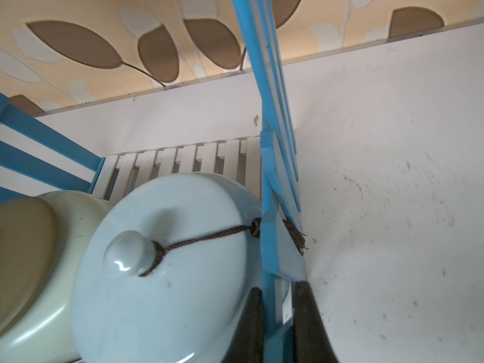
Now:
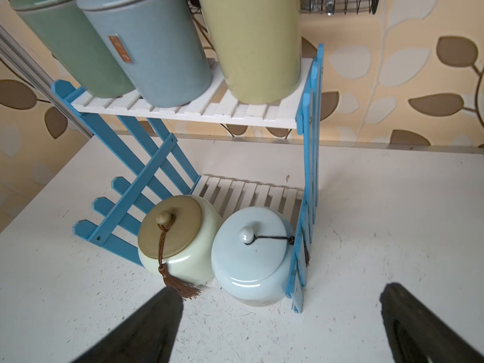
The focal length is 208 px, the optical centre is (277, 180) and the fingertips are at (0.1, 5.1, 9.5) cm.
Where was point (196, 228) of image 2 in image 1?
[45, 261]
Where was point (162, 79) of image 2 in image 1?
out of view
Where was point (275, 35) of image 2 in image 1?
out of view
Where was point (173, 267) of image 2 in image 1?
[12, 360]
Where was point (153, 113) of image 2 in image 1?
out of view
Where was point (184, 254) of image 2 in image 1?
[27, 325]
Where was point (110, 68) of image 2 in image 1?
out of view
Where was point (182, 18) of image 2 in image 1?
out of view
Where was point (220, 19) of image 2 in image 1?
out of view
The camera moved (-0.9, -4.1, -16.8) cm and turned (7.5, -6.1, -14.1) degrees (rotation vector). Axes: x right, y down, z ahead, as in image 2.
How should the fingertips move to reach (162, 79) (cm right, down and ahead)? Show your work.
Same point in image 1: out of view, so can't triangulate
Estimated depth ≈ 19.1 cm
Right of the camera ≈ -10.6 cm
Down from the camera ≈ -8.8 cm
From the fingertips = (right, down, depth) − fingertips = (-10.6, -8.8, 19.1) − (0.1, 5.1, 9.5) = (-10.7, -13.9, 9.6) cm
Between the fingers? no
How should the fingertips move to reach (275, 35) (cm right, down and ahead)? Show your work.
Same point in image 1: out of view, so can't triangulate
Estimated depth ≈ 16.4 cm
Right of the camera ≈ -0.2 cm
Down from the camera ≈ -10.7 cm
From the fingertips = (right, down, depth) − fingertips = (-0.2, -10.7, 16.4) − (0.1, 5.1, 9.5) = (-0.3, -15.8, 6.9) cm
Between the fingers? no
